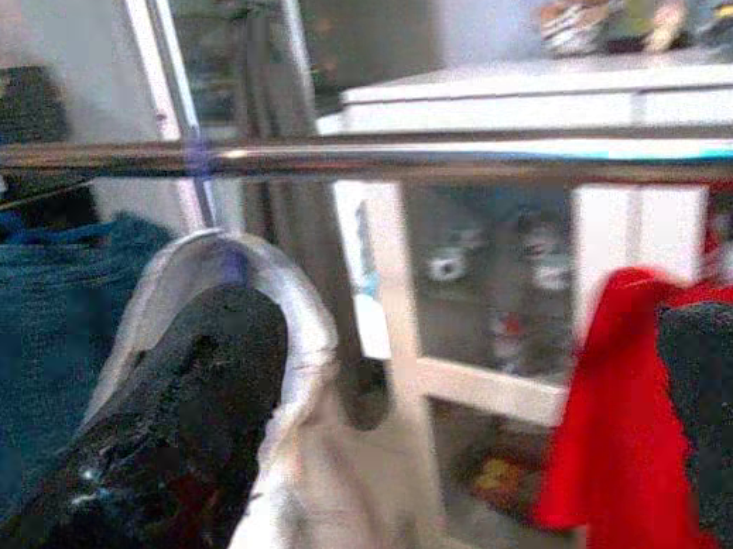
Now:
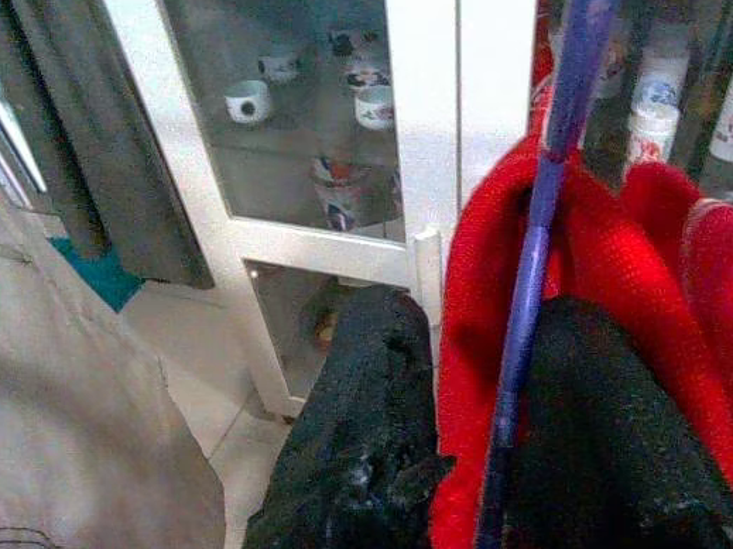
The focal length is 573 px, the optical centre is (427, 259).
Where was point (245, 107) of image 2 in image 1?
[444, 268]
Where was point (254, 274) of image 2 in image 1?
[431, 410]
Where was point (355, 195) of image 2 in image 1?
[525, 347]
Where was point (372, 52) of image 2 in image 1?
[544, 230]
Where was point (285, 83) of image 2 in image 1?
[473, 251]
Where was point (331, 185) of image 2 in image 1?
[505, 337]
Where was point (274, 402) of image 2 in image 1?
[427, 544]
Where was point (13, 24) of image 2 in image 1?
[268, 204]
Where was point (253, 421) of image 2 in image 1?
out of view
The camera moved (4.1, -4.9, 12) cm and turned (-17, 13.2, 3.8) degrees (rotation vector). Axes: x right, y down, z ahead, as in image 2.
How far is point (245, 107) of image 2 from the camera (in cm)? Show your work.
Same point in image 1: (444, 268)
Lens distortion: small
Corrected for the turn = (444, 268) rotated by (17, -13.2, -3.8) degrees = (302, 95)
Disparity in x = 302 - 245 = 57 px
Pixels from centre = 302 - 427 = -125 px
Depth = (focal length × move right - pixels from centre × move ahead) / disparity = (573 × 4.1 - (-125) × 12) / 57 = (2349.3 - (-1500)) / 57 = 3849.3 / 57 = 67.5 cm
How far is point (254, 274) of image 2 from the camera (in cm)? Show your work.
Same point in image 1: (431, 410)
Lens distortion: small
Corrected for the turn = (431, 410) rotated by (17, -13.2, -3.8) degrees = (302, 241)
Disparity in x = 302 - 254 = 48 px
Pixels from centre = 302 - 427 = -125 px
Depth = (focal length × move right - pixels from centre × move ahead) / disparity = (573 × 4.1 - (-125) × 12) / 48 = (2349.3 - (-1500)) / 48 = 3849.3 / 48 = 80.2 cm
